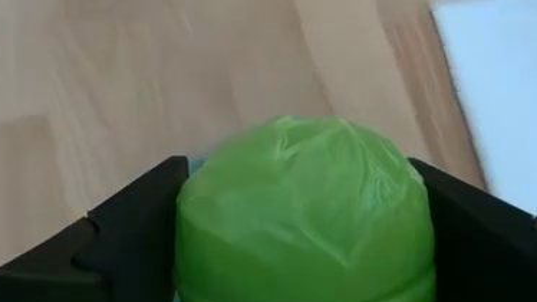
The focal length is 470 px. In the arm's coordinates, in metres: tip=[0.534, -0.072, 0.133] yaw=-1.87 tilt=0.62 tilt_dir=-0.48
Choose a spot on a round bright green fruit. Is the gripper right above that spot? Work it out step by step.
Round bright green fruit: at (306, 227)
Spot straight below the gripper: (300, 183)
Offset right in the image: about -0.007 m
Offset up in the image: about -0.010 m
Image right, in the arm's axes = (cos(yaw), sin(yaw)) = (cos(-1.87), sin(-1.87)) = (-0.295, -0.956)
Image up, in the arm's axes = (-sin(yaw), cos(yaw)) = (0.956, -0.295)
Move = offset right * image right + offset up * image up = -0.007 * (-0.295, -0.956) + (-0.010) * (0.956, -0.295) = (-0.007, 0.010) m
New position = tip + move = (0.534, -0.072) + (-0.007, 0.010) = (0.527, -0.062) m
Length of the move = sqrt((-0.007)^2 + 0.010^2) = 0.012 m
Lined up (within 0.02 m)? 0.012 < 0.02, so yes
